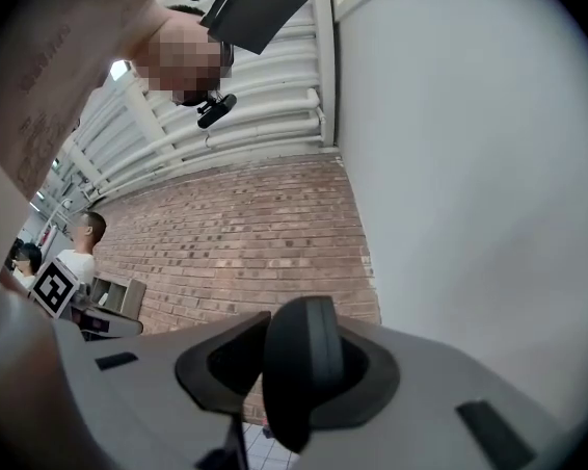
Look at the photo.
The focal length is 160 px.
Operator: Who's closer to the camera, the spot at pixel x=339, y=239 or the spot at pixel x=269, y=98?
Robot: That would be the spot at pixel x=339, y=239.
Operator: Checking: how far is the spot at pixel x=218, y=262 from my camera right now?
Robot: It's roughly 85.2 centimeters from the lens.
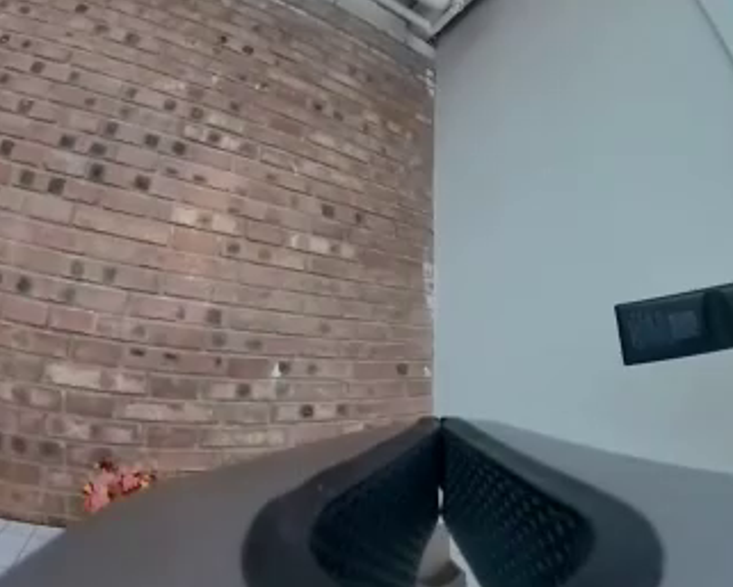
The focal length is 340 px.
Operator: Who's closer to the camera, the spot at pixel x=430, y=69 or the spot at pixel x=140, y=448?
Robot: That would be the spot at pixel x=140, y=448.
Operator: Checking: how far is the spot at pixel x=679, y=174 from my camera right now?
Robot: It's roughly 54.4 centimeters from the lens.
